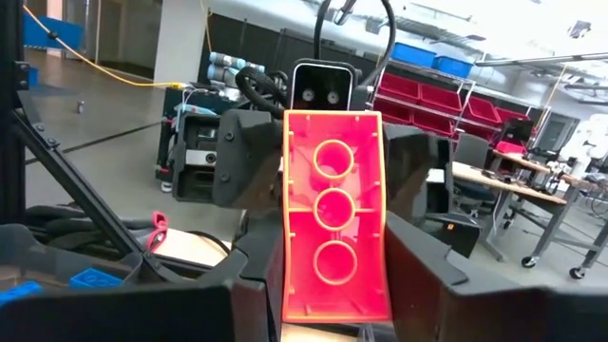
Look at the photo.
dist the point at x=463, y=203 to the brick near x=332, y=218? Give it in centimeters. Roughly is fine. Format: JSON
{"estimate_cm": 392}
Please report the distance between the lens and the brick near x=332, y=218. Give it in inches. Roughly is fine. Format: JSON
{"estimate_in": 4}
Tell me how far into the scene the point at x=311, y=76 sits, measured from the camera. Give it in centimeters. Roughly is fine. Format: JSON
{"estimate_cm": 23}
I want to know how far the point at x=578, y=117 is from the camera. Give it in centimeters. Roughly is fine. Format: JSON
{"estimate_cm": 435}
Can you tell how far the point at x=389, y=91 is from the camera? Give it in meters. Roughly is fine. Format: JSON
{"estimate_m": 3.77}
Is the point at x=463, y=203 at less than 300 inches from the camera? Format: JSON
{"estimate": true}
